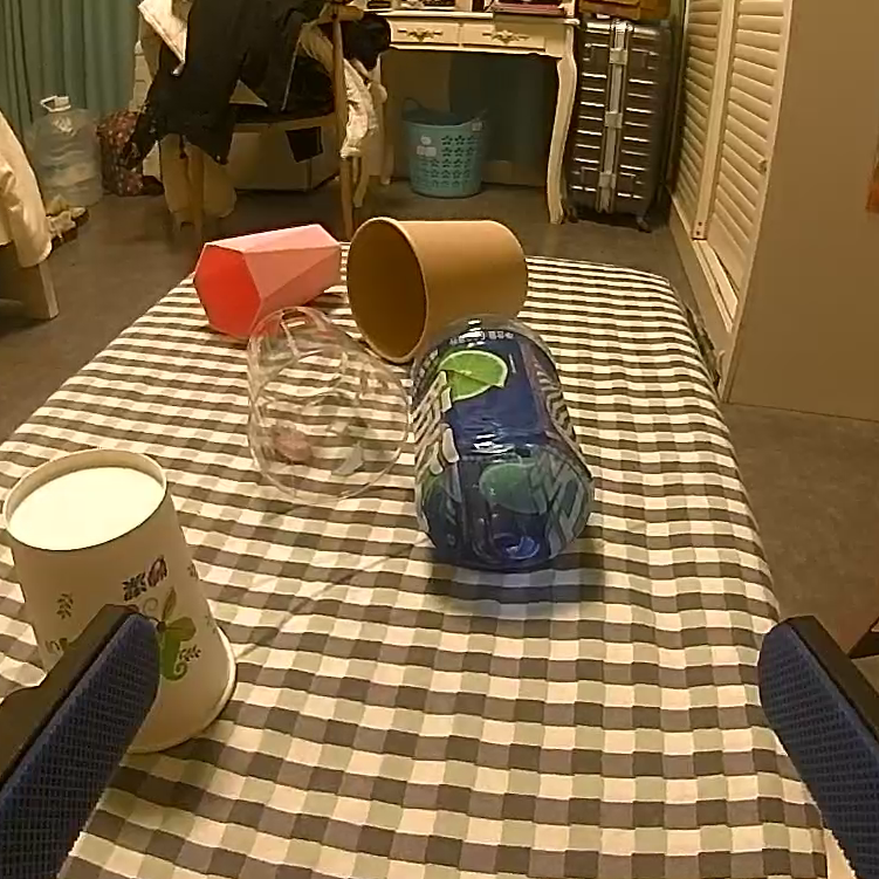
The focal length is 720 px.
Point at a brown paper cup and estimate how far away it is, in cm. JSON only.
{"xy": [433, 294], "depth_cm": 40.5}
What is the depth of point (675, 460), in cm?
35.6
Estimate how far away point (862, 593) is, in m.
0.953
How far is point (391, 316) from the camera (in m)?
0.459
